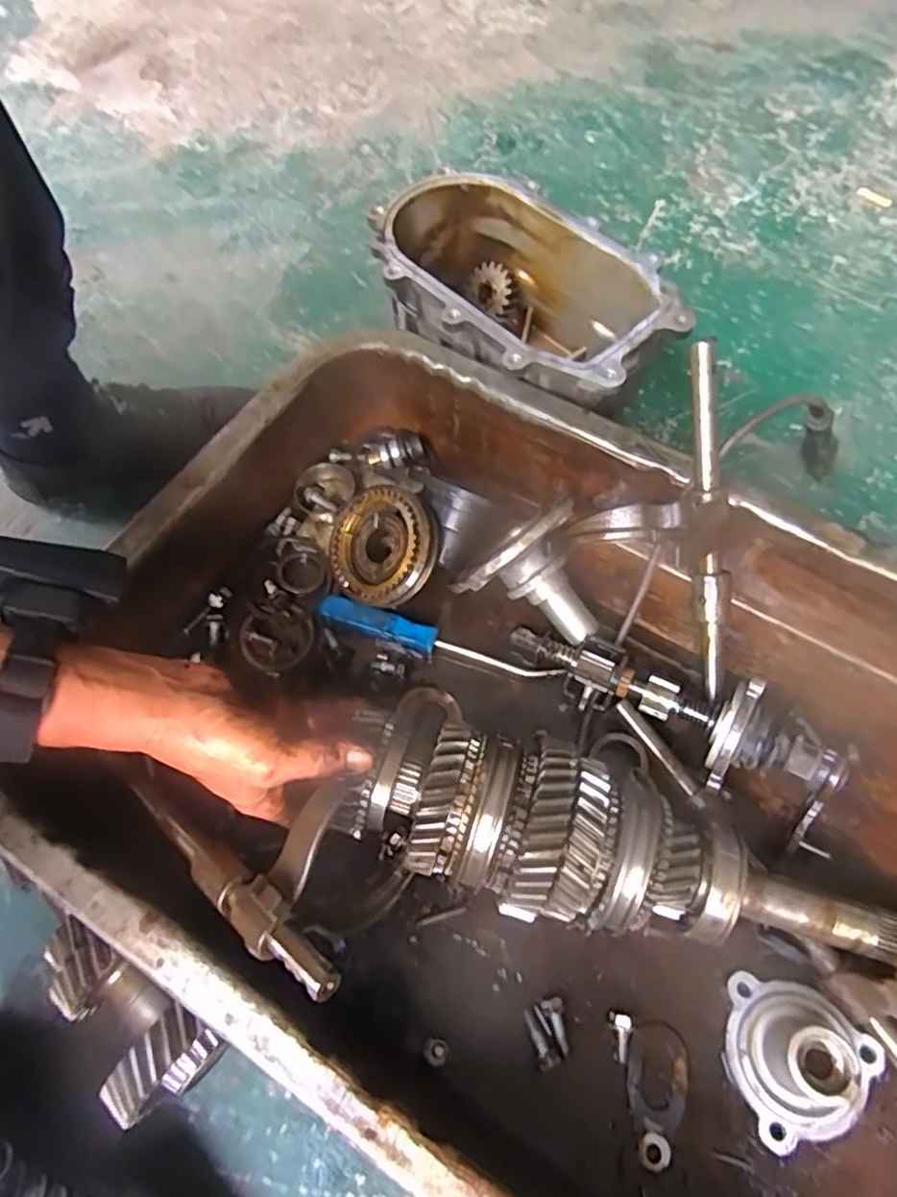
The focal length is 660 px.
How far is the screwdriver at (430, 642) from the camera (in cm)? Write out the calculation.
Edge pixels: (318, 602), (539, 679)
Real size across the line of sight ≈ 18.1 cm
Apparent size = √((539 − 318)² + (679 − 602)²) = 234 px
Depth = focal length × real size ÷ apparent size = 660 × 18.1 ÷ 234 = 51.1 cm
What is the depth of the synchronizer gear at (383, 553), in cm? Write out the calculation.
Edge pixels: (383, 483), (383, 608)
Real size across the line of sight ≈ 9.8 cm
Apparent size = 608 − 483 = 125 px
Depth = focal length × real size ÷ apparent size = 660 × 9.8 ÷ 125 = 51.7 cm
